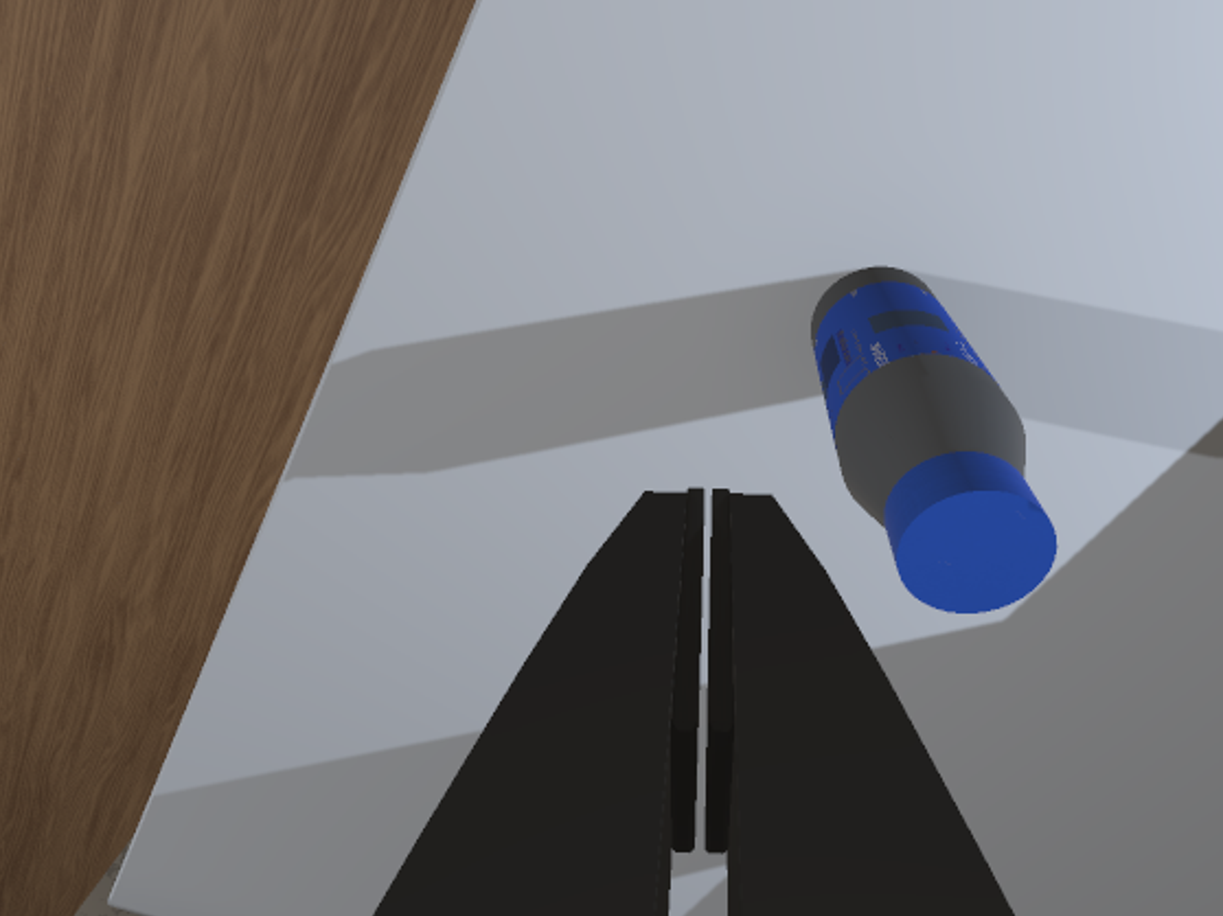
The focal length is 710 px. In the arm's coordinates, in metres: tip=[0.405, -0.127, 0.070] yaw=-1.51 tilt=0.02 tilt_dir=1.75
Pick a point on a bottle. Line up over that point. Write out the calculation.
Bottle: pixel (930, 443)
Where the gripper would land: (725, 231)
Error right in the picture ~ 0.044 m
Error up in the picture ~ -0.018 m
Picture right, in the arm's axes = (cos(yaw), sin(yaw)) = (cos(-1.51), sin(-1.51)) = (0.061, -0.998)
Picture up, in the arm's axes = (-sin(yaw), cos(yaw)) = (0.998, 0.061)
Move = error right * picture right + error up * picture up = 0.044 * (0.061, -0.998) + (-0.018) * (0.998, 0.061) = (-0.015, -0.045) m
Target = tip + move = (0.405, -0.127) + (-0.015, -0.045) = (0.390, -0.172) m
Distance to move = sqrt((-0.015)**2 + (-0.045)**2) = 0.047 m
Already lined up (within 0.02 m)? 0.047 >= 0.02, so no
